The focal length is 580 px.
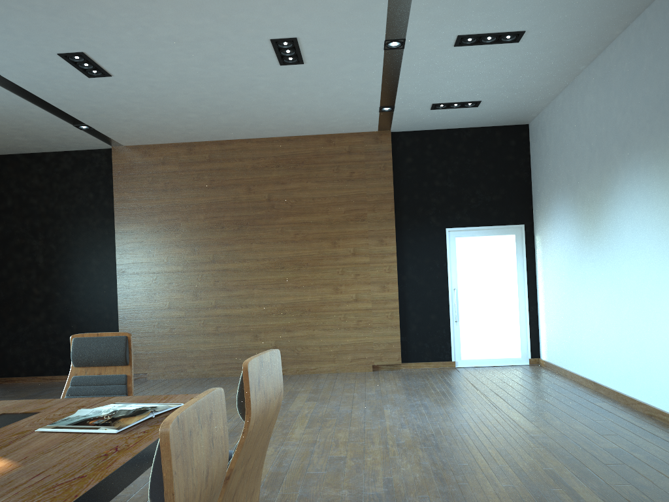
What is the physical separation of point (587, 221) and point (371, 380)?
3.50 m

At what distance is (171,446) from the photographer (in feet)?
3.43

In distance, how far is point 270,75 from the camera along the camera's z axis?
643 centimetres

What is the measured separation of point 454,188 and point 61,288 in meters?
6.47

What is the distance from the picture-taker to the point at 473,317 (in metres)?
8.99

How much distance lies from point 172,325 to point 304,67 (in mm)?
4728

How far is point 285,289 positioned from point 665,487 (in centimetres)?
620

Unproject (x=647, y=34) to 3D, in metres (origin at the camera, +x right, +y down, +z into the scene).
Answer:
(2.81, -2.19, 5.21)

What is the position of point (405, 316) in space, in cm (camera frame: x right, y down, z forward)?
(110, 60, 902)

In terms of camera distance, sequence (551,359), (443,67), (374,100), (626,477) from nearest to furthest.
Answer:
(626,477)
(443,67)
(374,100)
(551,359)

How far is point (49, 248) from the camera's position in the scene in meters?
9.34

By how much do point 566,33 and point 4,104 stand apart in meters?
6.42

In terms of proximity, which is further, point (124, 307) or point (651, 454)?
point (124, 307)

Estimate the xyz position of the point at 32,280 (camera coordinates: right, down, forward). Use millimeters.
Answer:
(-4869, 48, 9347)

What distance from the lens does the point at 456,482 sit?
3872mm

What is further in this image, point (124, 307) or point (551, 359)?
point (124, 307)

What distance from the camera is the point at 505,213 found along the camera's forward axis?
8953 mm

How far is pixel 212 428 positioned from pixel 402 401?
18.1ft

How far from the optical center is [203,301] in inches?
358

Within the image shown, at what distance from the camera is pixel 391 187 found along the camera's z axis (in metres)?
8.95

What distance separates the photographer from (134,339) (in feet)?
30.0

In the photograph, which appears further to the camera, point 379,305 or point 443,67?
point 379,305

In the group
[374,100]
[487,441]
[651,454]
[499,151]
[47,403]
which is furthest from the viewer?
[499,151]
